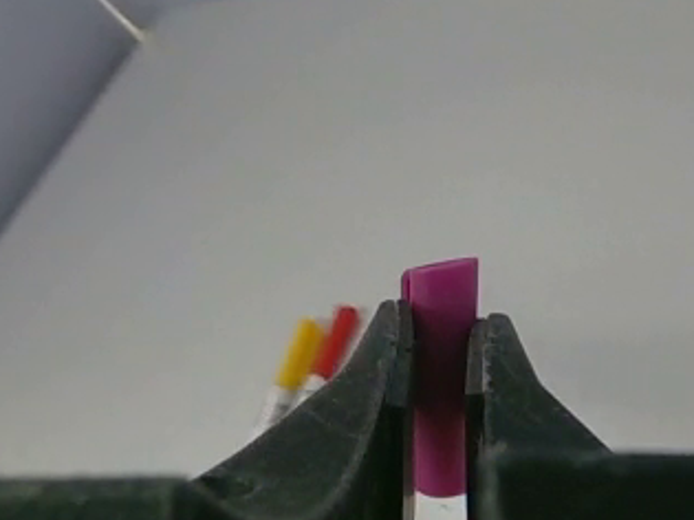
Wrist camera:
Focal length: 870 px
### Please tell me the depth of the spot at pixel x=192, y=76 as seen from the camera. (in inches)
30.4 inches.

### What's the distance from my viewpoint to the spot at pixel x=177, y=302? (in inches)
22.9 inches.

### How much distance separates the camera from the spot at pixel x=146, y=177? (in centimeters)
70.8 centimeters.

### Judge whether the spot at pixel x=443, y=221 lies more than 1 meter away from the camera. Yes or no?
No.

